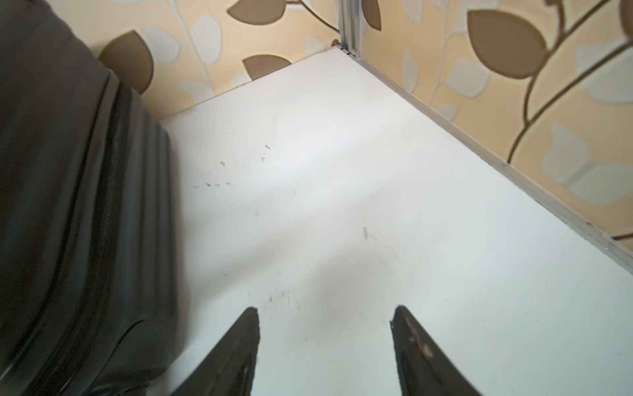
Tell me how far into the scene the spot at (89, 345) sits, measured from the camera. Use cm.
I'd say 13.5 centimeters.
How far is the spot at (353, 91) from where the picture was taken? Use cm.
About 39.8 centimeters from the camera.
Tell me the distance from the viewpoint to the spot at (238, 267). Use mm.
The camera is 246 millimeters from the spot at (238, 267).
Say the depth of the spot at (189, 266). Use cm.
Roughly 25.6 centimeters.
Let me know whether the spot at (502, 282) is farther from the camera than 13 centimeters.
Yep.
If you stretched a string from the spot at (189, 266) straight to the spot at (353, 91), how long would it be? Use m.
Just about 0.358 meters.
